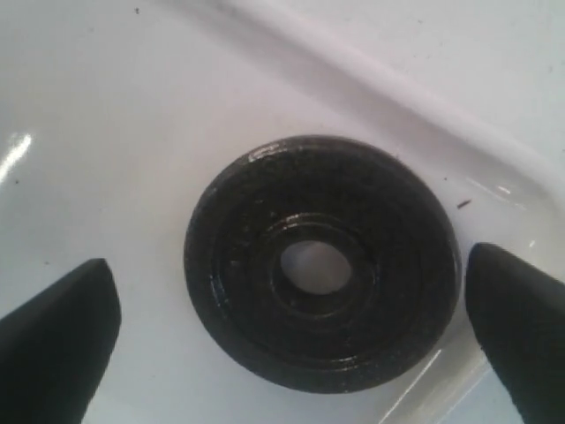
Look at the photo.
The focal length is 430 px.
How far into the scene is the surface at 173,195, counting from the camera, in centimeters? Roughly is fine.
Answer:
15 centimetres
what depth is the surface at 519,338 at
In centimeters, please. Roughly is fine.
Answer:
9 centimetres
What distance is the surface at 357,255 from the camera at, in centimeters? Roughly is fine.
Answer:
13 centimetres
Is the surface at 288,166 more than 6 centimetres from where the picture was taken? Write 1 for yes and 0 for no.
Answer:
1
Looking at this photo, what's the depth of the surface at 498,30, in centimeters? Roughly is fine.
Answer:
12 centimetres
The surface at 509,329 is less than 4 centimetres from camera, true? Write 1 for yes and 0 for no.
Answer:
0
